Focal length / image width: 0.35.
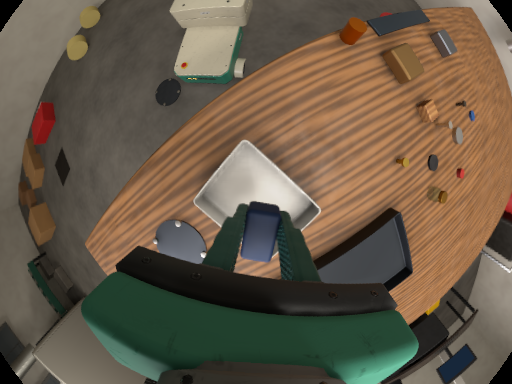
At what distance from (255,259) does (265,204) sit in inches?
2.41

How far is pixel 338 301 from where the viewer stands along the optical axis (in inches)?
2.41

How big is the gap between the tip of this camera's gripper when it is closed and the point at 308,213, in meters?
0.193

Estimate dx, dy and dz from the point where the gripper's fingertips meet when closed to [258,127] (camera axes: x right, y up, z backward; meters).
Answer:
(-0.002, 0.160, -0.149)

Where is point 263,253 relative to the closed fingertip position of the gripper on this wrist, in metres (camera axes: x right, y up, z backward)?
(0.001, -0.037, 0.021)

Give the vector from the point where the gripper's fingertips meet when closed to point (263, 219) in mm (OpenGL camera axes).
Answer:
(0, 2, 31)

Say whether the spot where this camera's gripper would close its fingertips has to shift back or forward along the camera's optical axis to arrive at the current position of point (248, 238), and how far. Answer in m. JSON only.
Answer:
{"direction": "back", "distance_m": 0.025}

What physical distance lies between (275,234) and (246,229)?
0.030m

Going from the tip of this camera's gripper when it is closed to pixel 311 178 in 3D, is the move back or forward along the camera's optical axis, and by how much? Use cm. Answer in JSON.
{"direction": "forward", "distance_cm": 16.8}

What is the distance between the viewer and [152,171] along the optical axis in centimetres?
38.8

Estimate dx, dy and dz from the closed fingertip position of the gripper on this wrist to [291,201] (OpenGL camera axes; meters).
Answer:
(0.069, 0.008, -0.179)

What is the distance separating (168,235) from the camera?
41.9 centimetres

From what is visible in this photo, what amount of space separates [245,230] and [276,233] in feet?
0.103

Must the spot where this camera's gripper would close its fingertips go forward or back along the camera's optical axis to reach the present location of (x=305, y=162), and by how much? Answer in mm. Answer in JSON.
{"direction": "forward", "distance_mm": 161}

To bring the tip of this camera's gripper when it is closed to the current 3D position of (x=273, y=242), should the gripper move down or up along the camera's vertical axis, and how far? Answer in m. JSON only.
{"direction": "down", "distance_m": 0.023}

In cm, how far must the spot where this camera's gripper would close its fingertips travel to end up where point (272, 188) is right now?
18.0

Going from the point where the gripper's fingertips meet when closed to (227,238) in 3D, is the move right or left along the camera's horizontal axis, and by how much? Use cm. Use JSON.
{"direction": "left", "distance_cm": 2.7}

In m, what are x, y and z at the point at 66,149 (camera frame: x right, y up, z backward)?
(-2.180, 0.489, -1.227)

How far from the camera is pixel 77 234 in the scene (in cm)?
148.4

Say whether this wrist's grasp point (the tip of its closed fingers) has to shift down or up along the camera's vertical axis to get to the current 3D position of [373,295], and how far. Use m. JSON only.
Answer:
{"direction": "down", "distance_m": 0.020}
